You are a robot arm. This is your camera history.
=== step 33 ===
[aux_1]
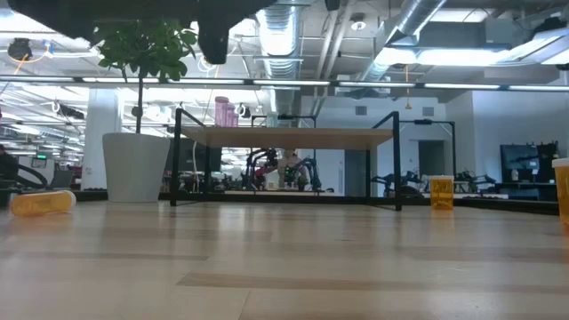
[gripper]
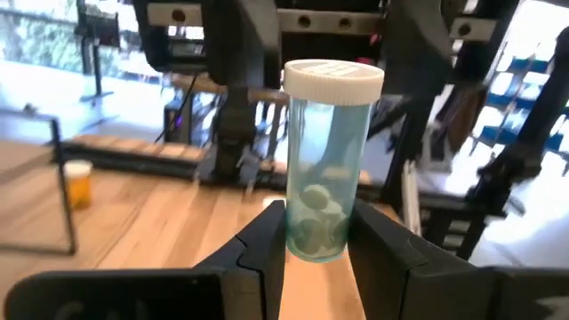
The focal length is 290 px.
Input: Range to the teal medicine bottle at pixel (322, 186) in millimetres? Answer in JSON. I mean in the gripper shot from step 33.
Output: {"result_mm": 85}
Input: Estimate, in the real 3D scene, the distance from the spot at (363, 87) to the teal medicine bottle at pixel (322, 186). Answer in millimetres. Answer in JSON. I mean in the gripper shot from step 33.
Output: {"result_mm": 30}
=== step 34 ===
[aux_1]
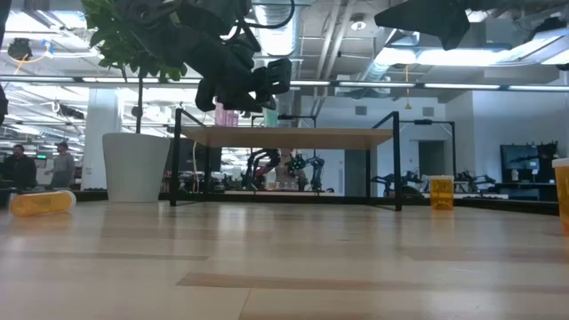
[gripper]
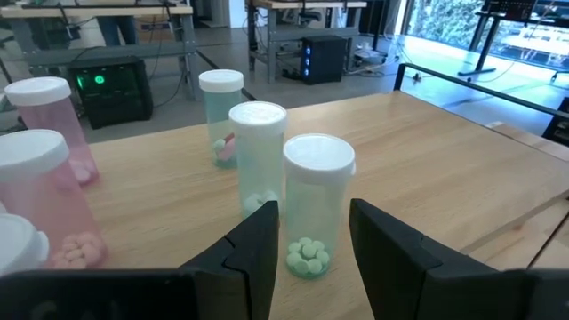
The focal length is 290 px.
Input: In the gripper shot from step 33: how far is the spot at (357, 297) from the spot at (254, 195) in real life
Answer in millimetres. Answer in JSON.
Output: {"result_mm": 277}
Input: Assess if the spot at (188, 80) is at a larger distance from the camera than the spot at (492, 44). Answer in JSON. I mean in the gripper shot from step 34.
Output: {"result": false}
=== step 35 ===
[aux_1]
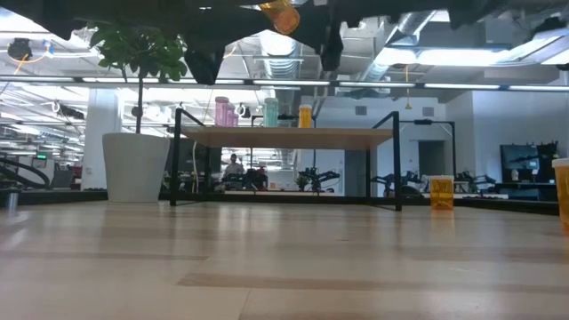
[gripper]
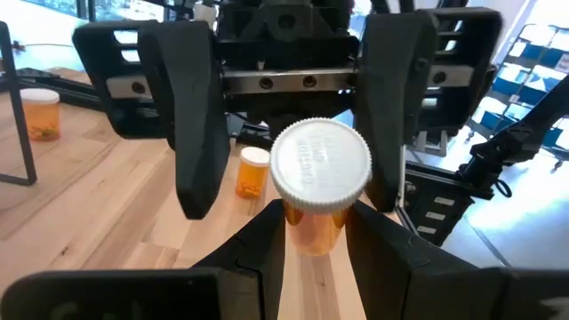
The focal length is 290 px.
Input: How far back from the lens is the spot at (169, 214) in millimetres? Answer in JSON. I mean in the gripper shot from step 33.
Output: {"result_mm": 474}
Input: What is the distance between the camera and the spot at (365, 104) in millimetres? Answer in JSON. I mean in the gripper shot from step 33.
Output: {"result_mm": 75}
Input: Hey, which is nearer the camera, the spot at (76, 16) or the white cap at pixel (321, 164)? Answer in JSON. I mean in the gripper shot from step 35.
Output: {"result": "white cap at pixel (321, 164)"}
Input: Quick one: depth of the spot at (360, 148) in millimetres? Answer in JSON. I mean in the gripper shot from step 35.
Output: {"result_mm": 72}
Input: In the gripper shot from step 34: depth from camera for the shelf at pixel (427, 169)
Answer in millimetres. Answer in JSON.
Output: {"result_mm": 208}
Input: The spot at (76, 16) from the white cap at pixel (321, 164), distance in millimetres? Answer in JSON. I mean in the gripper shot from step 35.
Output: {"result_mm": 4753}
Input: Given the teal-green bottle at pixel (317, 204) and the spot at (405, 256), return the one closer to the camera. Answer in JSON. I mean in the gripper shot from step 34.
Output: {"result": "spot at (405, 256)"}
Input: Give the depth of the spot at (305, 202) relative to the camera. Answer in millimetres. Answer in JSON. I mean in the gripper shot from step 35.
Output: {"result_mm": 66}
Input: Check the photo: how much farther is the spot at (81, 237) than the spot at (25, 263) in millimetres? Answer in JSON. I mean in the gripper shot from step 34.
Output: {"result_mm": 58}
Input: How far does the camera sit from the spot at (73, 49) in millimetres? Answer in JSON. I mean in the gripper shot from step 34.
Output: {"result_mm": 2163}
